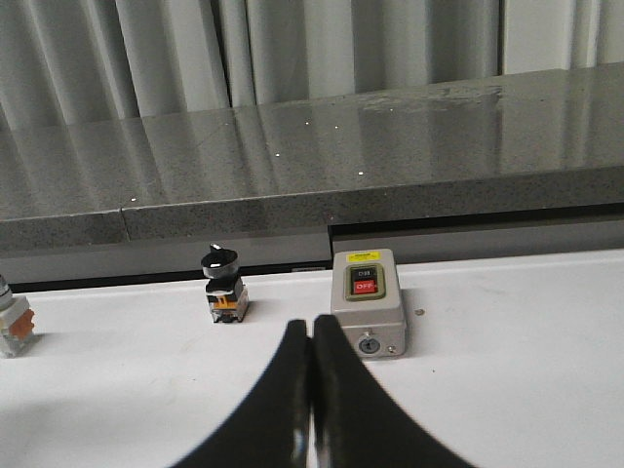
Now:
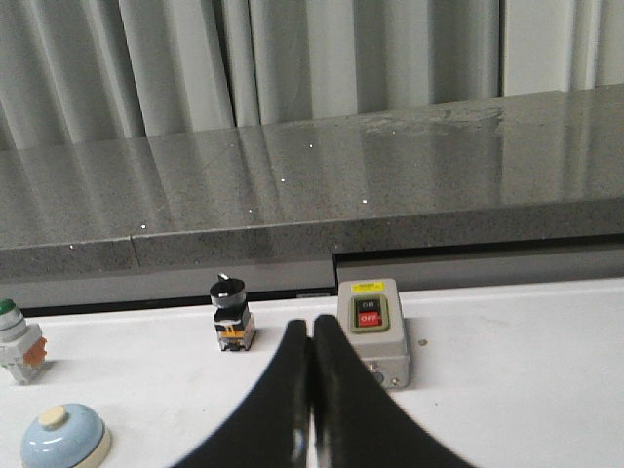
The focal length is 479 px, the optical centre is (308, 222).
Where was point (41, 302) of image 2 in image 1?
[30, 277]
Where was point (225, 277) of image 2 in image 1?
[217, 247]
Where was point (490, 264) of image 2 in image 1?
[490, 236]
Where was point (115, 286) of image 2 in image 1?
[106, 260]
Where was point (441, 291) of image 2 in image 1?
[439, 263]
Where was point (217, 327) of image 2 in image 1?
[209, 297]
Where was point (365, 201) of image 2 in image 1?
[361, 173]
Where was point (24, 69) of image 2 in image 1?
[16, 49]
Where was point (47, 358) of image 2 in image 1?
[35, 331]
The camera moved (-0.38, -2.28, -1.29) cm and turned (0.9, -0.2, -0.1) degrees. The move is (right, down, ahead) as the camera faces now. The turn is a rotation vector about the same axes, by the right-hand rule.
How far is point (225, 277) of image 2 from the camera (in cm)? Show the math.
Same point in image 1: (217, 247)
Lens distortion: small
Corrected for the turn = (217, 247) rotated by (-0.9, 0.2, 0.1) degrees = (219, 254)
Shift in y = 254 - 277 = -23 px
Pixels from centre = 254 - 222 = 32 px
Depth = (focal length × move down - pixels from centre × move ahead) / shift = (479 × (-2.28) - 32 × (-1.29)) / (-23) = (-1092.12 - (-41.28)) / (-23) = -1050.84 / (-23) = 45.7 cm
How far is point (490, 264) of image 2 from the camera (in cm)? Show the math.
Same point in image 1: (490, 236)
Lens distortion: small
Corrected for the turn = (490, 236) rotated by (-0.9, 0.2, 0.1) degrees = (492, 244)
Shift in y = 244 - 264 = -20 px
Pixels from centre = 244 - 222 = 22 px
Depth = (focal length × move down - pixels from centre × move ahead) / shift = (479 × (-2.28) - 22 × (-1.29)) / (-20) = (-1092.12 - (-28.38)) / (-20) = -1063.74 / (-20) = 53.2 cm
